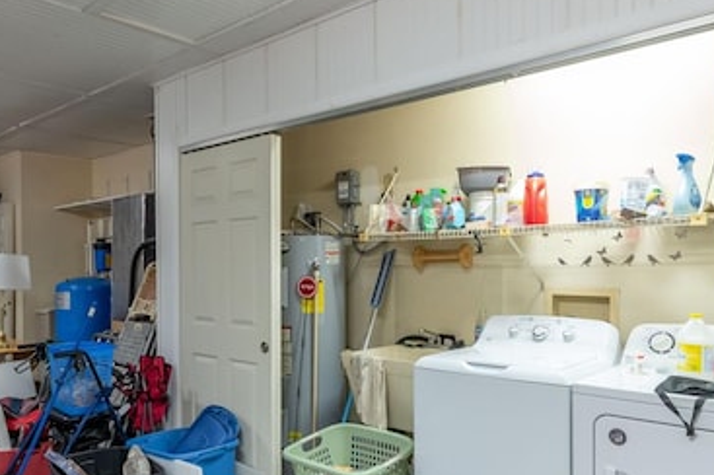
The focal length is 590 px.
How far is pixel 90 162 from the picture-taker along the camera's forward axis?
21.0 ft

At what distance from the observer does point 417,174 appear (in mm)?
3979

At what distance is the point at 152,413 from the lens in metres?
3.59

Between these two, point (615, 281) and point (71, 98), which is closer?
point (615, 281)

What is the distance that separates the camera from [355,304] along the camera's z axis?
4228 mm

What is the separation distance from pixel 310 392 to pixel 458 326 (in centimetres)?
103

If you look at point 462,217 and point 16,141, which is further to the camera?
point 16,141

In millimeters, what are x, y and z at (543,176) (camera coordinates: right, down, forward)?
(970, -321, 3371)

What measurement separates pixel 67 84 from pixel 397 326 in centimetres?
275

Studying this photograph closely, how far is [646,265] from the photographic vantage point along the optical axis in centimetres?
309

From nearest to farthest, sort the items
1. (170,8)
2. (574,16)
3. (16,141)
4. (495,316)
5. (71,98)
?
(574,16)
(170,8)
(495,316)
(71,98)
(16,141)

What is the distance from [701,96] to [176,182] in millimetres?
2805

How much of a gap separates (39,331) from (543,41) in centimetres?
563

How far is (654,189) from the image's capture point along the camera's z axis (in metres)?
2.91

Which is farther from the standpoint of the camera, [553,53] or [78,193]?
[78,193]

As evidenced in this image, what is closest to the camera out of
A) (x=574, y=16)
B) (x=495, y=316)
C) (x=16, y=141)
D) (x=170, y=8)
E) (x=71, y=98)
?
(x=574, y=16)

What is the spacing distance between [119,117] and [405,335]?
2.89 m

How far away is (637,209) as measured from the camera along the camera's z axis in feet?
9.53

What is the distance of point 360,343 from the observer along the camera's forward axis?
4160mm

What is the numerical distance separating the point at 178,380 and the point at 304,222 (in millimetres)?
1464

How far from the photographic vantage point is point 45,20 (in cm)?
283

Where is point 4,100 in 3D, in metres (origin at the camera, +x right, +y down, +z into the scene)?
(-2.59, -1.01, 4.07)

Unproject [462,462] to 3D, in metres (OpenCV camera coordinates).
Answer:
(0.44, 0.97, 2.60)
